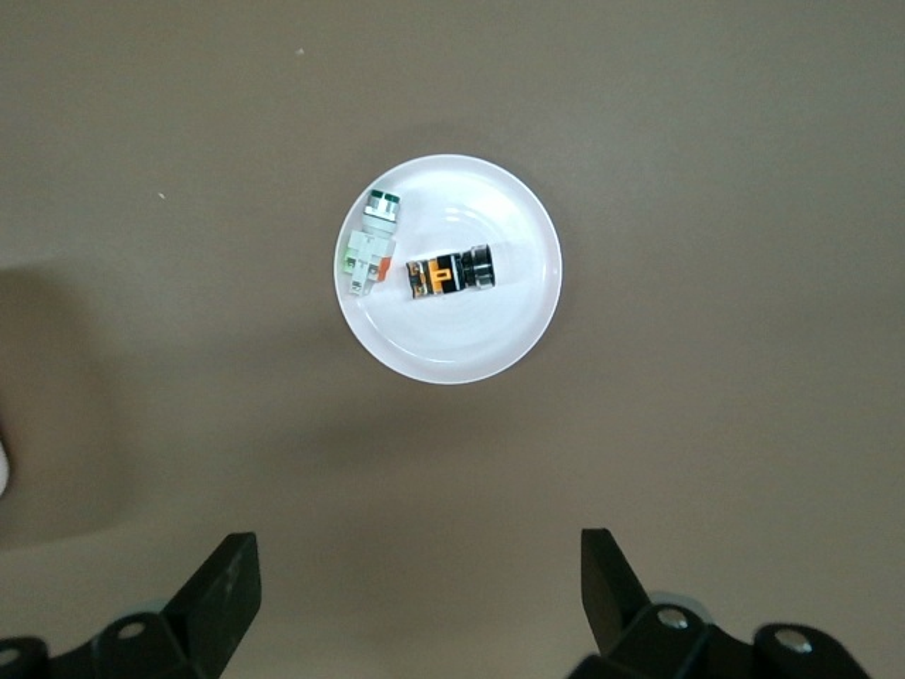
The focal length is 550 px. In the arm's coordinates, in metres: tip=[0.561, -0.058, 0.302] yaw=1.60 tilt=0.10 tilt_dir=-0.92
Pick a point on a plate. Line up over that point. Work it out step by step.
Plate: at (460, 201)
Spot straight below the gripper: (468, 349)
Offset right in the picture ≈ -0.005 m
Offset up in the picture ≈ 0.122 m
Picture right, in the arm's axes = (cos(yaw), sin(yaw)) = (cos(1.60), sin(1.60)) = (-0.029, 1.000)
Picture up, in the arm's axes = (-sin(yaw), cos(yaw)) = (-1.000, -0.029)
Move = offset right · picture right + offset up · picture up = -0.005 · (-0.029, 1.000) + 0.122 · (-1.000, -0.029) = (-0.122, -0.009) m
Target = tip + move = (0.561, -0.058) + (-0.122, -0.009) = (0.439, -0.067) m
Distance to move = √((-0.122)² + (-0.009)²) = 0.122 m
Lined up before the move (within 0.02 m)? 0.122 ≥ 0.02, so no
